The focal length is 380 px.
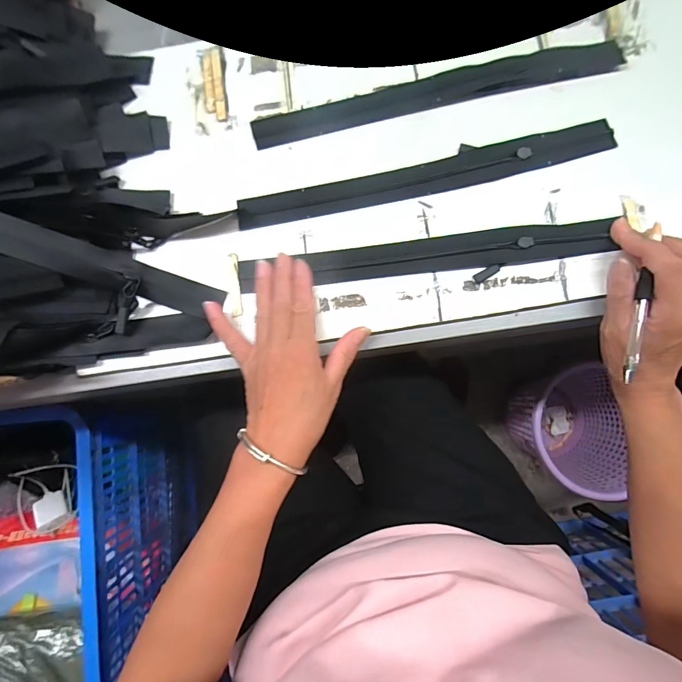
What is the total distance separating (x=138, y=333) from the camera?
34.7cm

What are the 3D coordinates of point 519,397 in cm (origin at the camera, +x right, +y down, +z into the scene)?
(46.8, 14.8, 99.2)

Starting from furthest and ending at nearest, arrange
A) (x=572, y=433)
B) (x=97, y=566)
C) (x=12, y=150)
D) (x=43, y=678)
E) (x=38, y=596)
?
(x=572, y=433), (x=38, y=596), (x=43, y=678), (x=97, y=566), (x=12, y=150)

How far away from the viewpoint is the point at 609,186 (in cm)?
51.5

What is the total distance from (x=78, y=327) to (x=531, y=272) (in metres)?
0.409

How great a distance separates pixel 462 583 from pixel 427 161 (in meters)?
0.354

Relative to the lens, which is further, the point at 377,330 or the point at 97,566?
the point at 97,566

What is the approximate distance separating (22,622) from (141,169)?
27.09 inches

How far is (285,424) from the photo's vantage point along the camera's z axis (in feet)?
0.962

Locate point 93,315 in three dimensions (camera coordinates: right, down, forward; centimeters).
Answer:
(-22.1, -2.3, 33.7)

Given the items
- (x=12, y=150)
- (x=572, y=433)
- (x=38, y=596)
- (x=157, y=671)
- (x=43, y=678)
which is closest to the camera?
(x=157, y=671)

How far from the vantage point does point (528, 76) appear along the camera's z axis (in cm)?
35.6

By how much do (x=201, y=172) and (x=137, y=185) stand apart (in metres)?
0.063

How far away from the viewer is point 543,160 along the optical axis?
34.4 cm

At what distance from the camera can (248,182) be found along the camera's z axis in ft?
1.178

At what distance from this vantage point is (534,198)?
0.349 meters

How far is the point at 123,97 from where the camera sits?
0.366 m

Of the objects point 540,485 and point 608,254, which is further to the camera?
point 540,485

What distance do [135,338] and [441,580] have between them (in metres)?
0.324

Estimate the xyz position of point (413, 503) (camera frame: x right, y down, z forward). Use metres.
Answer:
(0.081, 0.180, 0.417)

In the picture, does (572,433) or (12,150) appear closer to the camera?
(12,150)

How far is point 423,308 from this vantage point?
1.124ft

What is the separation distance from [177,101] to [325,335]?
275 mm
